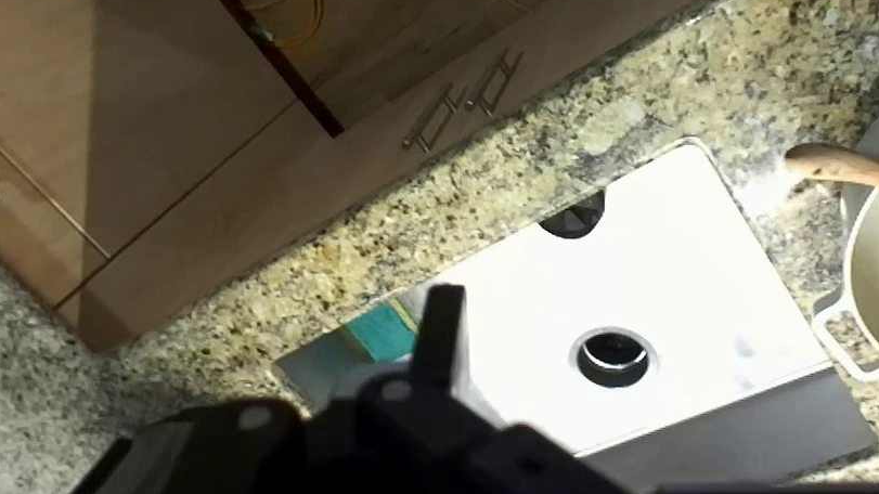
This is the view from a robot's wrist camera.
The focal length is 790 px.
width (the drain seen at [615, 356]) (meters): 0.097
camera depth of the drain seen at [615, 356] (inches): 38.4
